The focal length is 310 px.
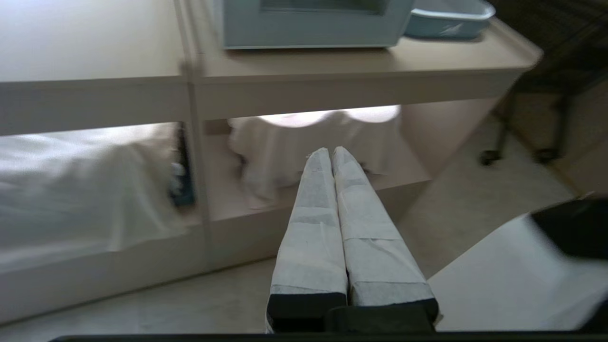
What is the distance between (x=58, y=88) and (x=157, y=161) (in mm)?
349

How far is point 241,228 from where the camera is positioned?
988 millimetres

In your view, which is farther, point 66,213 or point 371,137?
point 371,137

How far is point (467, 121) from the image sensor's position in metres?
0.994

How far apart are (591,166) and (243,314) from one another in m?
2.084

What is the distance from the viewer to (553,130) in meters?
2.015

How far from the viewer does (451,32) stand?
2.568ft

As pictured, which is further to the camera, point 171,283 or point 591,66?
point 591,66

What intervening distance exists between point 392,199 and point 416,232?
0.413 meters

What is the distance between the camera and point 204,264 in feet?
3.645

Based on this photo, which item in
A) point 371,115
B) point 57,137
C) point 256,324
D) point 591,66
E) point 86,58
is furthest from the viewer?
point 591,66

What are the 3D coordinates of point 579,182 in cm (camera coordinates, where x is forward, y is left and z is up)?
(187.3, -166.3, -4.3)

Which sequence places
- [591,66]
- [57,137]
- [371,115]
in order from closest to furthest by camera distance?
[57,137] < [371,115] < [591,66]

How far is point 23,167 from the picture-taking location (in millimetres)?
679

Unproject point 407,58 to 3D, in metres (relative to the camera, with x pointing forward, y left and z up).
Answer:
(0.688, -0.227, 0.260)

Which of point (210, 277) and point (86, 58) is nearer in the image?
point (86, 58)

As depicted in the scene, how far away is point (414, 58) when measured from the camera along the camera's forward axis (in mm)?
696

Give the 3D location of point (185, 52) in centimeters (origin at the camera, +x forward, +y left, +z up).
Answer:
(49.1, 19.0, 19.5)

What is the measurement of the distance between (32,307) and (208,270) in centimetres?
51.5

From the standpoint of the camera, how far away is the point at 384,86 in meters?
0.672

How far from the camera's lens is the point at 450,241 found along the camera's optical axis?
154.0cm

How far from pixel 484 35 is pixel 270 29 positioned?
65.9 cm

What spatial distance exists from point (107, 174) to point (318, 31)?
58.6 centimetres
